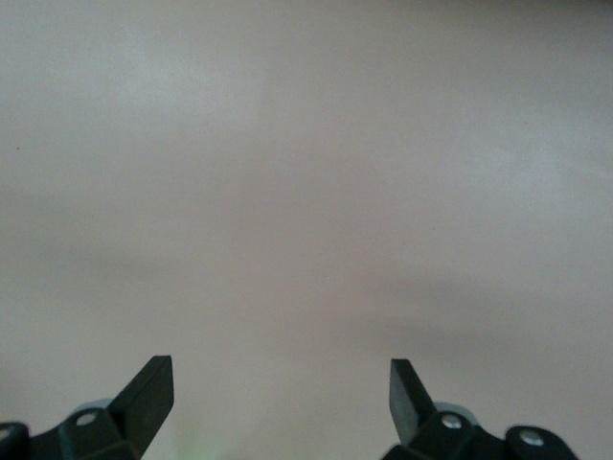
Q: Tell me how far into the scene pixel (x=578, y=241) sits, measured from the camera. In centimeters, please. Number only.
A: 54.8
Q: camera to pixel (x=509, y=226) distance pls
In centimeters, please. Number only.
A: 54.8
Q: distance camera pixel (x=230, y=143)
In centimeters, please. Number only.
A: 53.9
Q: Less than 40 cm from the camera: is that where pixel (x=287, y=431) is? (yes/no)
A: no
